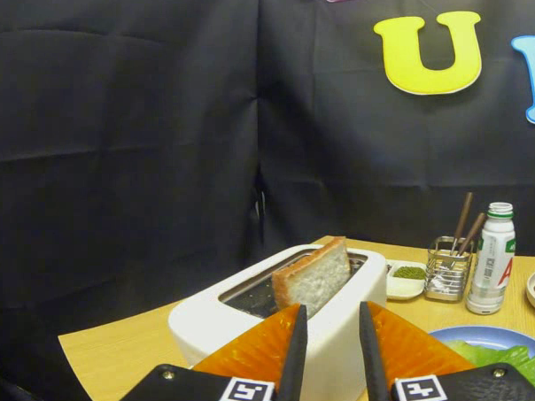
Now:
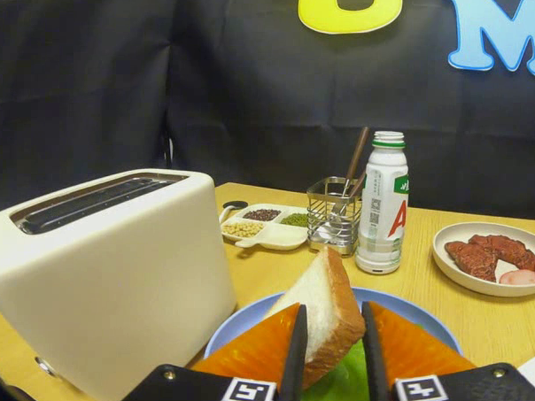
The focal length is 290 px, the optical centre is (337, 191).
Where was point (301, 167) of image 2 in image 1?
[402, 223]
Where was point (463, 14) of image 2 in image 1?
[534, 67]
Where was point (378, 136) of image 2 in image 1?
[493, 209]
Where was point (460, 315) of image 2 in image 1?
out of view
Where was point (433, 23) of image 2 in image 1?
[509, 78]
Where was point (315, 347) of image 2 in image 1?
hidden
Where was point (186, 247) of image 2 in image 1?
hidden
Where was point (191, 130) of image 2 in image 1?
[287, 185]
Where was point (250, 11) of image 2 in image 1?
[337, 69]
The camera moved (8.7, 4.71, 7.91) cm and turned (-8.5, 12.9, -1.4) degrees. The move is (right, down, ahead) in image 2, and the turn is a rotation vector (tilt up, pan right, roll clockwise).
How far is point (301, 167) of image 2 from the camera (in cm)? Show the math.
Same point in image 1: (402, 223)
Lens distortion: small
Corrected for the turn = (402, 223) rotated by (8.5, -12.9, 1.4) degrees = (335, 180)
Shift in x = 335 − 301 = 34 px
Pixels from centre = 335 − 337 = -2 px
Depth = (focal length × move right − pixels from centre × move ahead) ÷ shift = (290 × 8.7 − (-2) × 7.91) ÷ 34 = (2523 − (-15.82)) ÷ 34 = 2538.82 ÷ 34 = 74.7 cm
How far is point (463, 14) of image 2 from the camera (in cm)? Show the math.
Same point in image 1: (534, 67)
Lens distortion: too large to triangulate
Estimated depth ≈ 53.4 cm
